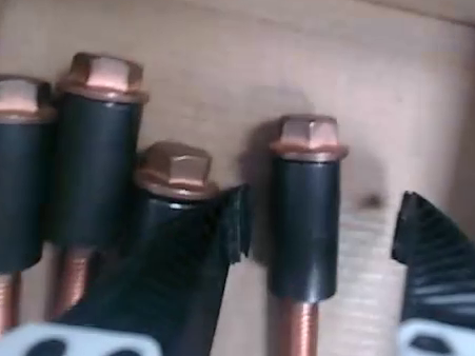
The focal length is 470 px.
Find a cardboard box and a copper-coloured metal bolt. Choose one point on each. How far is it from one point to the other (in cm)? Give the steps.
Cardboard box: at (263, 4), depth ≈ 11.8 cm
Copper-coloured metal bolt: at (172, 171), depth ≈ 10.3 cm
Gap across the image ≈ 4.4 cm
Depth gap = 11.8 − 10.3 = 1.5 cm
Distance = √(gap across the image² + depth gap²) = √(4.4² + 1.5²) = 4.6 cm
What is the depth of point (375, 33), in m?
0.12
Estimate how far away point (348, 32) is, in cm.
12.2
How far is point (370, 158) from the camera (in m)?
0.13
